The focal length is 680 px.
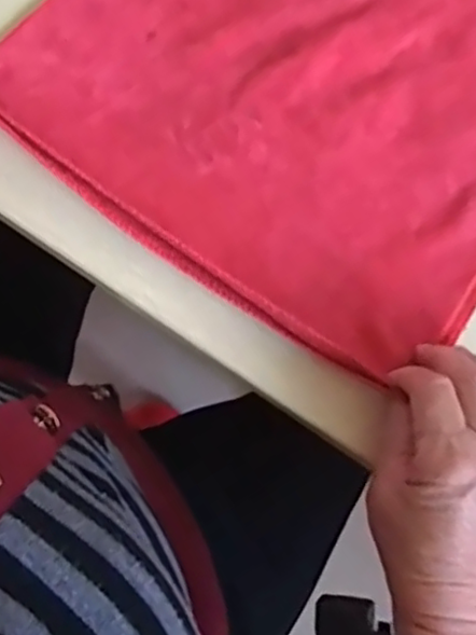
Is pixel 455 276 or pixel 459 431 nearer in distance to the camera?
pixel 459 431

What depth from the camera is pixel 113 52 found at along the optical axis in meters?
0.409

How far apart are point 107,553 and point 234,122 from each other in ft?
0.906

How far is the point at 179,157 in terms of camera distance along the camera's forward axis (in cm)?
40.6

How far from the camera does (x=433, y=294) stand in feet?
1.364

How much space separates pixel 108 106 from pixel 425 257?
209mm

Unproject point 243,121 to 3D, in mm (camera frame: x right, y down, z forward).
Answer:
(2, -120, 416)

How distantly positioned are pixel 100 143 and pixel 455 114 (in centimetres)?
21.9

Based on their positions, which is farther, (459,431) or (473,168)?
(473,168)

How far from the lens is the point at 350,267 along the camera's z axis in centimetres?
41.0

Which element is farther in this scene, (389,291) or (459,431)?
(389,291)

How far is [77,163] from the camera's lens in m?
0.393

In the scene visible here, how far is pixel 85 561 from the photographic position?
217 millimetres

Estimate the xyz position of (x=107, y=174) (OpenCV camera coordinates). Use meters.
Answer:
(-0.079, -0.086, 0.396)

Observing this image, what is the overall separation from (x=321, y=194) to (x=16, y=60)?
202mm

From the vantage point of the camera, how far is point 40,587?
0.666ft

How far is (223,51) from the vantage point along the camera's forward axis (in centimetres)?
41.9

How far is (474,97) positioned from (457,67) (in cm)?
2.2

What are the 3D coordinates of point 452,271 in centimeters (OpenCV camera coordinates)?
(12.2, -2.8, 42.1)

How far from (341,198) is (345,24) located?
0.114 meters

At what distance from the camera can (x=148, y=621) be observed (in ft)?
0.715
